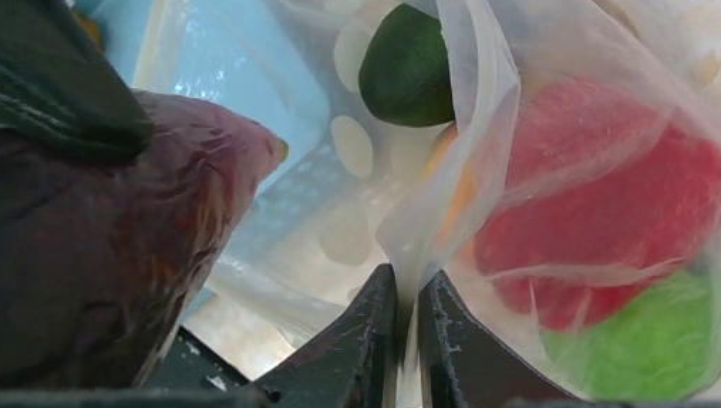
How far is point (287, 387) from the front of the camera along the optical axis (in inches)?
3.09

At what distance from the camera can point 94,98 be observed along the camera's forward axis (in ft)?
0.261

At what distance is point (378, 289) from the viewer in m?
0.124

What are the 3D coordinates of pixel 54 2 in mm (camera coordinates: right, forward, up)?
(-44, 93, 29)

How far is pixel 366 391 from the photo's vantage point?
8.2 cm

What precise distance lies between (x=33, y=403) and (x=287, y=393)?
1.72 inches

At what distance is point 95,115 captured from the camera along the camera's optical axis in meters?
0.080

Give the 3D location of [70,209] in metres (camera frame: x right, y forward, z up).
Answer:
(-0.038, 0.085, -0.001)

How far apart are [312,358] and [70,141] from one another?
0.142 feet

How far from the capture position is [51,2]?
92 mm

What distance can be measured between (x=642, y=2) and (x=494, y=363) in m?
0.303

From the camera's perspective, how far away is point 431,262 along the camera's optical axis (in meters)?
0.132

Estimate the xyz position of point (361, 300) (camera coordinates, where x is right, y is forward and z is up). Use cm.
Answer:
(0.1, 11.7, -1.8)

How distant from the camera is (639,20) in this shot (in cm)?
32.0

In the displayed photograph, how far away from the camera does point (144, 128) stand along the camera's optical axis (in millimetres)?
86
